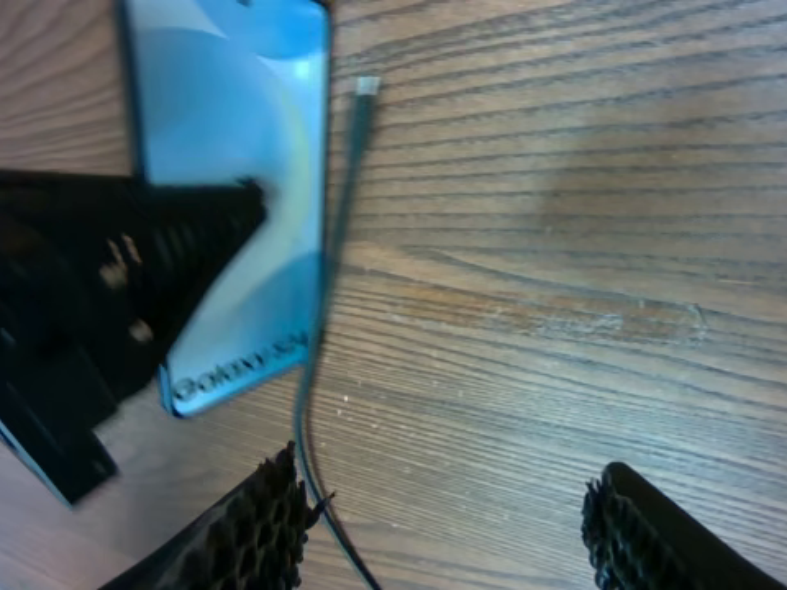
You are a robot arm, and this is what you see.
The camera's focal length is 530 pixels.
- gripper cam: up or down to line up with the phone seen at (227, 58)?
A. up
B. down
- A
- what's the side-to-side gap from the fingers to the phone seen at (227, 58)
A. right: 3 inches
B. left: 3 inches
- B
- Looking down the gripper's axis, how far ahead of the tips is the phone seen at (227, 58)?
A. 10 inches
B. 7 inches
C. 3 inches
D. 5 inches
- D
